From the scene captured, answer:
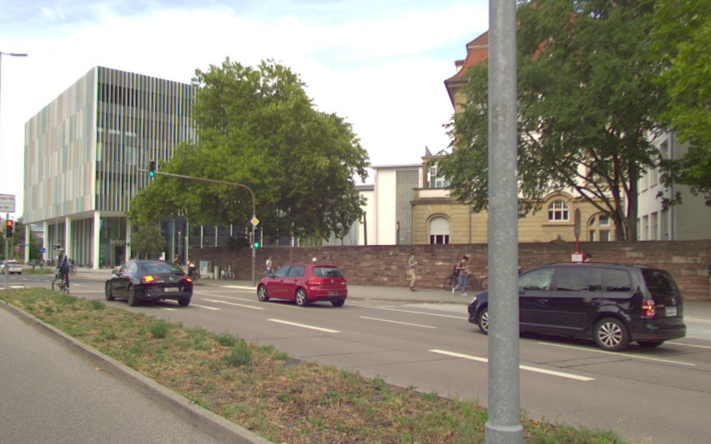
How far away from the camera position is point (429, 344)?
11.3 metres

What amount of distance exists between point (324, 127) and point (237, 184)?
7.16 meters

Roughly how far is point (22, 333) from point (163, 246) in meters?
61.4

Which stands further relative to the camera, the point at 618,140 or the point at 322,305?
the point at 618,140

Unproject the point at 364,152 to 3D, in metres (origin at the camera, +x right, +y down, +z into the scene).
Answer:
(0.57, -4.94, 43.12)

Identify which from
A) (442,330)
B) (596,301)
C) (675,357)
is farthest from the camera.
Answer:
(442,330)

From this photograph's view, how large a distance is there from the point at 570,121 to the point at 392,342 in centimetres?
1224

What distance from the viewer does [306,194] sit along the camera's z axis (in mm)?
39671

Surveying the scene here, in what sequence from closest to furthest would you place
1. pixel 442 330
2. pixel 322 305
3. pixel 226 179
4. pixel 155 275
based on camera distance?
1. pixel 442 330
2. pixel 155 275
3. pixel 322 305
4. pixel 226 179

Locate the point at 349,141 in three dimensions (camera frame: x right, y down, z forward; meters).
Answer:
(-0.45, -5.57, 42.02)

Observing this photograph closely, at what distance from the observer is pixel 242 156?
128 feet

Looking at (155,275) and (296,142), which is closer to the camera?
(155,275)

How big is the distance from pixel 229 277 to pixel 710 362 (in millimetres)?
35706

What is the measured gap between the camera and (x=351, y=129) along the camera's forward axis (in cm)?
4608

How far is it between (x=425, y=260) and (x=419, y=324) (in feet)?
48.8

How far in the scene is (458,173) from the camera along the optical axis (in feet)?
82.4

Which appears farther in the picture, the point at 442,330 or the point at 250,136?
the point at 250,136

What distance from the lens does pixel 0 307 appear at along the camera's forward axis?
16.0 m

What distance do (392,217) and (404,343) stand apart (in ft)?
203

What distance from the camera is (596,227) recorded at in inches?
1726

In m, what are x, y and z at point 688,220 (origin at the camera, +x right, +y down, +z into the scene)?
(16.16, -0.07, 29.79)

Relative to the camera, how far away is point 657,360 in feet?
33.2

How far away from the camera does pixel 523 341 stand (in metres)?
12.4
